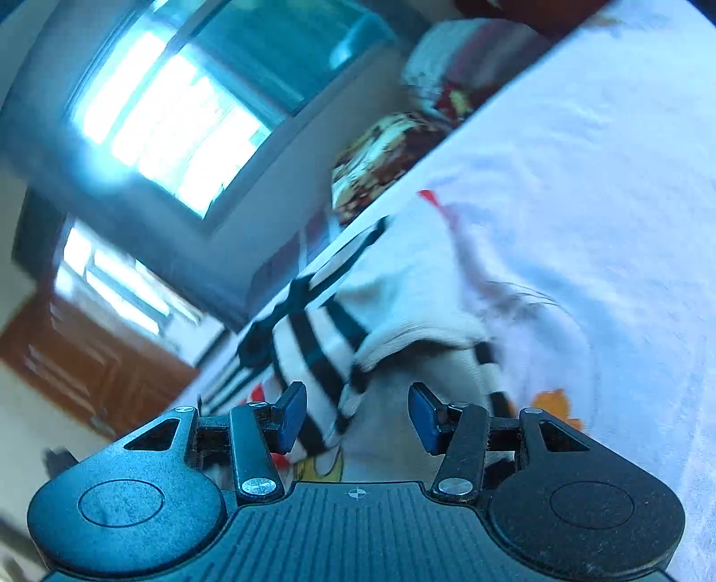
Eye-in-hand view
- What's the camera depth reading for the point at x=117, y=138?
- 1.48 m.
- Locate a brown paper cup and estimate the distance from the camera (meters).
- Can't see any brown paper cup.
